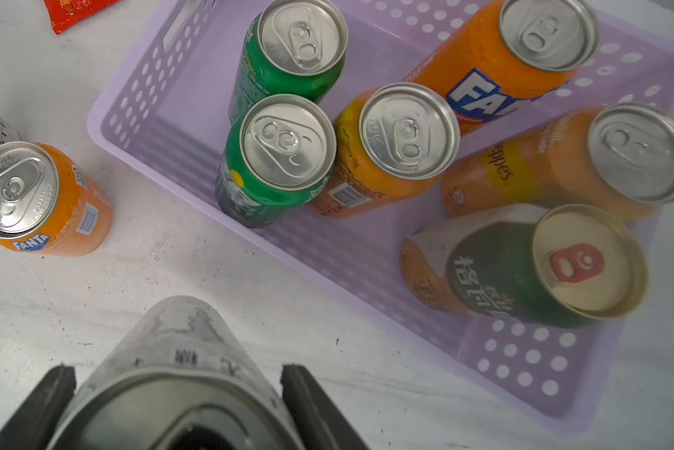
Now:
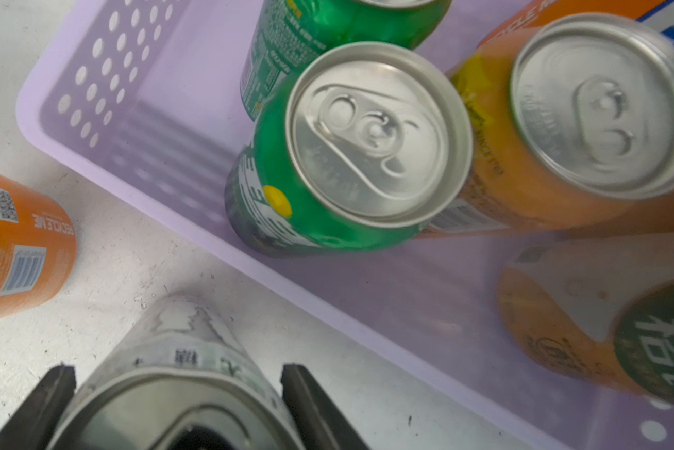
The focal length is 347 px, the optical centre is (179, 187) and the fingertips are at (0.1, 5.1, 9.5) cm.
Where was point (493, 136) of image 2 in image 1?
[353, 146]
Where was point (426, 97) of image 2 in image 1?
[317, 124]
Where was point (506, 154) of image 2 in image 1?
[359, 155]
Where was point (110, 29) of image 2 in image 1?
[142, 73]
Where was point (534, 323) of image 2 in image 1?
[415, 273]
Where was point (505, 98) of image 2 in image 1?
[357, 127]
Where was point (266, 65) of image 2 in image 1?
[240, 99]
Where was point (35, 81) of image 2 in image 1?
[98, 106]
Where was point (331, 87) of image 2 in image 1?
[265, 117]
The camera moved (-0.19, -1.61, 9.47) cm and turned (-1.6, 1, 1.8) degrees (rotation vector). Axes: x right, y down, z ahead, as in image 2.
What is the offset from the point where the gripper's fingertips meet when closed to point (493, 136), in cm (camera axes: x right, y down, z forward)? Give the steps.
Match in image 1: (353, 146)
Lens distortion: small
With the camera's turn undone = (353, 146) rotated by (1.6, -1, -1.8) degrees = (345, 131)
Shift in x = 345 − 493 = -148 px
Pixels from centre = 345 − 179 = 166 px
Depth = (focal length × move right − pixels from centre × move ahead) / shift = (347 × (-0.19) − 166 × 9.47) / (-148) = (-65.93 − 1572.02) / (-148) = -1637.95 / (-148) = 11.1 cm
Right of the camera = (x − centre x) × depth / focal length = (493 − 179) × 11.1 / 347 = 10.0 cm
Down from the camera = (y − centre y) × depth / focal length = (136 − 187) × 11.1 / 347 = -1.6 cm
From the fingertips = (right, down, depth) − fingertips = (10.0, -1.6, 11.1) − (0.1, 5.1, 9.5) = (9.9, -6.7, 1.6) cm
Is that point where the fingertips would close? no
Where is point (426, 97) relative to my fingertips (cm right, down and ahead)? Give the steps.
Match in image 1: (317, 124)
Lens distortion: small
With the camera's turn undone = (317, 124) rotated by (1.6, -1, -1.8) degrees = (309, 110)
Shift in x = 309 − 426 = -117 px
Pixels from centre = 309 − 179 = 130 px
Depth = (focal length × move right − pixels from centre × move ahead) / shift = (347 × (-0.19) − 130 × 9.47) / (-117) = (-65.93 − 1231.1) / (-117) = -1297.03 / (-117) = 11.1 cm
Right of the camera ≈ 8.0 cm
Down from the camera ≈ -2.7 cm
From the fingertips = (right, down, depth) − fingertips = (8.0, -2.7, 11.1) − (0.1, 5.1, 9.5) = (7.9, -7.8, 1.6) cm
Is that point where the fingertips would close? no
